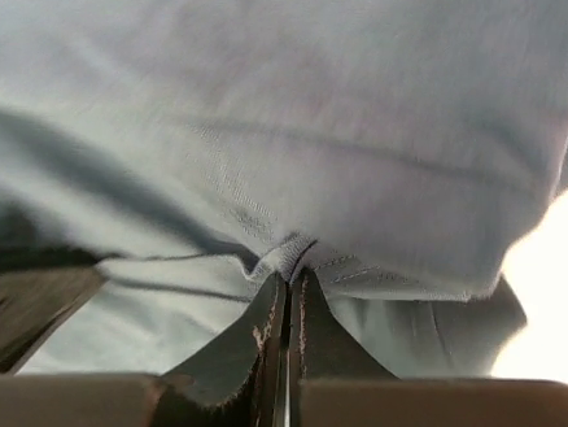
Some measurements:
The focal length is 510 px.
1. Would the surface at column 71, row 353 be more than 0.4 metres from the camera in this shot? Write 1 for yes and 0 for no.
0
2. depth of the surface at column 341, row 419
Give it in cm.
3.2 centimetres, roughly.
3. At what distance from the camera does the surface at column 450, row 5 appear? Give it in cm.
About 12.0 centimetres.
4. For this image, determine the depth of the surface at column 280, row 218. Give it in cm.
It's about 15.9 centimetres away.
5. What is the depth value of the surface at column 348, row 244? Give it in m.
That's 0.156 metres.
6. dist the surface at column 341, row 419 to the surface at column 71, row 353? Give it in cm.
Roughly 25.0 centimetres.
